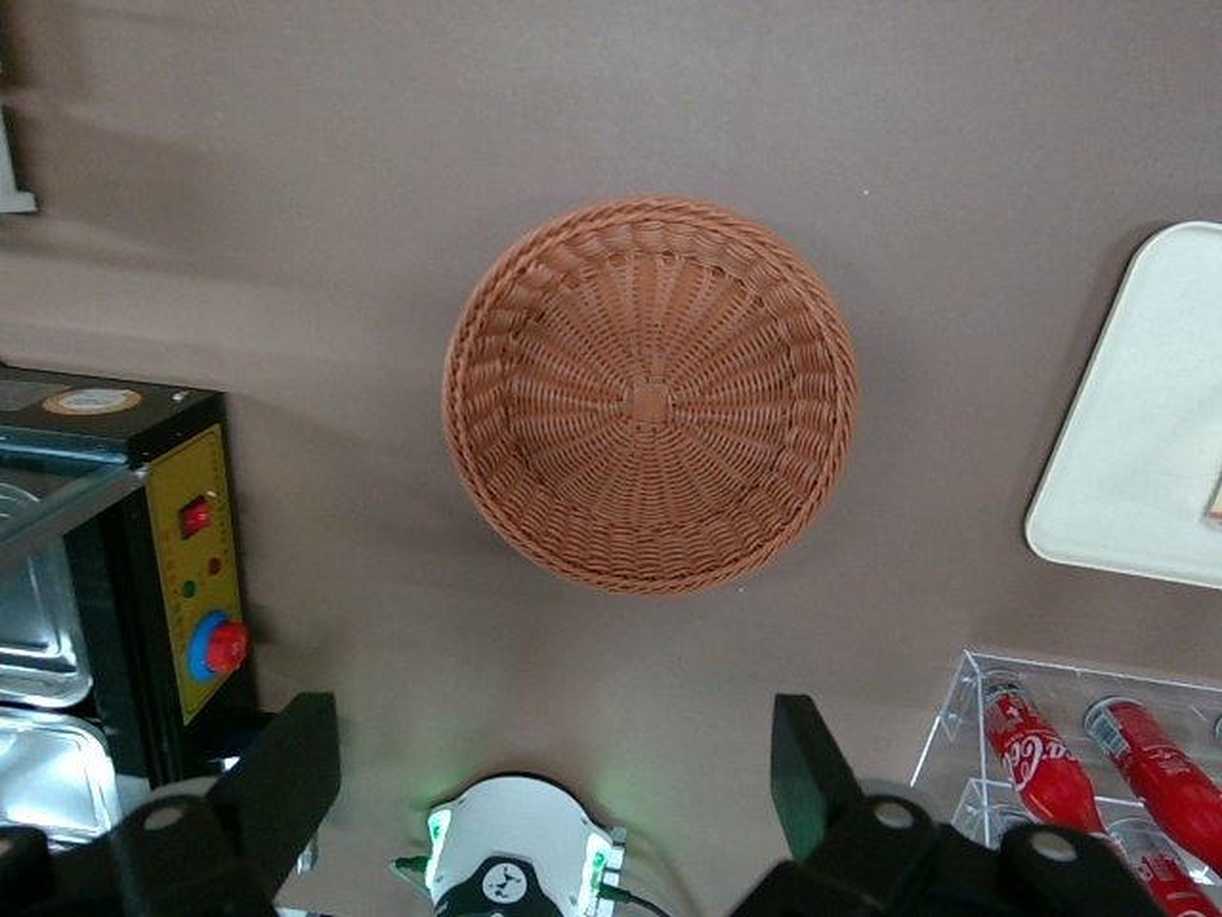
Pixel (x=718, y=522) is 1.9 centimetres above the table.
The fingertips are 42.6 centimetres off the table.
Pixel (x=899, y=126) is 0.0 centimetres above the table.
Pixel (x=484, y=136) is 0.0 centimetres above the table.
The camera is 55.7 centimetres above the table.
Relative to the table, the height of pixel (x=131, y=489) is 12.6 centimetres.
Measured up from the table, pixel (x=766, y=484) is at 1.7 centimetres.
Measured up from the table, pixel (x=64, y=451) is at 12.5 centimetres.
